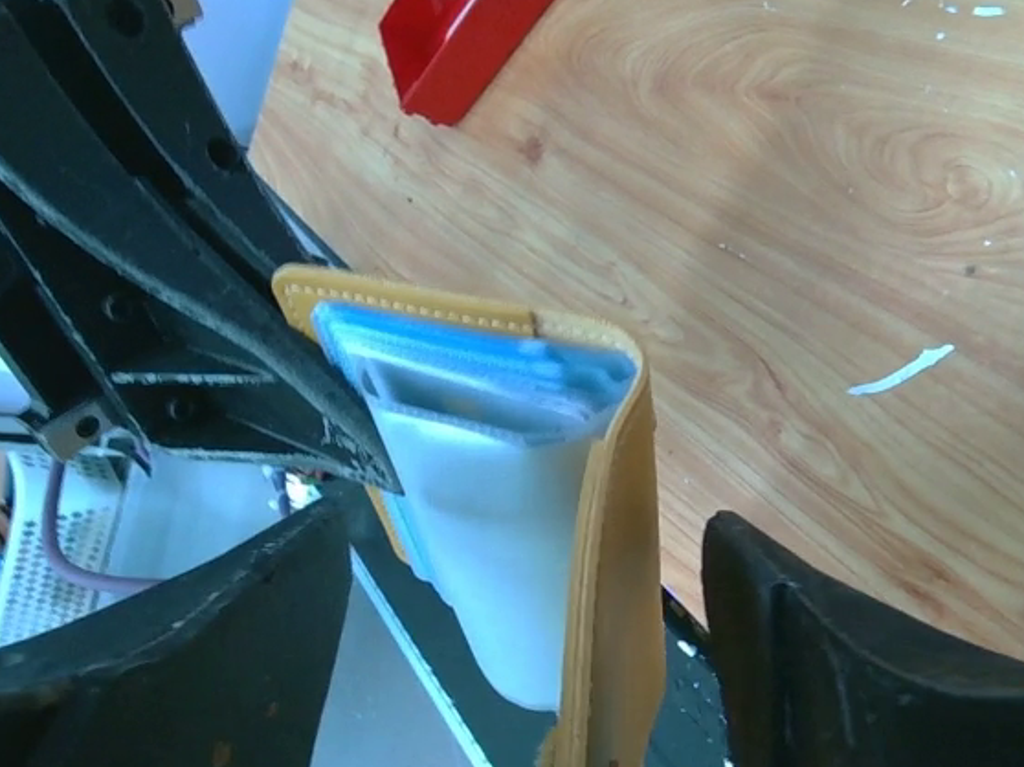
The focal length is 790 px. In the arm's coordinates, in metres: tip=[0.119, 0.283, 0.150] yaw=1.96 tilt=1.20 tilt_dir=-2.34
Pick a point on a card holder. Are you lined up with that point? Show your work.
Card holder: at (507, 386)
Going straight down, the gripper lands at: (551, 518)
Error right in the picture: about 0.007 m, ignoring height (the point only appears left of the landing spot because of the viewpoint)
Error up in the picture: about 0.023 m
Picture right, in the arm's axes = (cos(yaw), sin(yaw)) = (cos(1.96), sin(1.96)) = (-0.379, 0.925)
Picture up, in the arm's axes = (-sin(yaw), cos(yaw)) = (-0.925, -0.379)
Move = error right * picture right + error up * picture up = 0.007 * (-0.379, 0.925) + 0.023 * (-0.925, -0.379) = (-0.024, -0.002) m
Target = tip + move = (0.119, 0.283) + (-0.024, -0.002) = (0.095, 0.281) m
Length of the move = sqrt((-0.024)^2 + (-0.002)^2) = 0.024 m
Lined up (within 0.02 m)? 0.024 >= 0.02, so no
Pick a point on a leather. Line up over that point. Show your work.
Leather: at (613, 655)
Going straight down, the gripper lands at: (551, 518)
Error right in the picture: about 0.036 m
Error up in the picture: about -0.020 m
Picture right, in the arm's axes = (cos(yaw), sin(yaw)) = (cos(1.96), sin(1.96)) = (-0.379, 0.925)
Picture up, in the arm's axes = (-sin(yaw), cos(yaw)) = (-0.925, -0.379)
Move = error right * picture right + error up * picture up = 0.036 * (-0.379, 0.925) + (-0.020) * (-0.925, -0.379) = (0.005, 0.041) m
Target = tip + move = (0.119, 0.283) + (0.005, 0.041) = (0.124, 0.324) m
Length of the move = sqrt(0.005^2 + 0.041^2) = 0.041 m
Lined up before moving (within 0.02 m)? 0.041 >= 0.02, so no
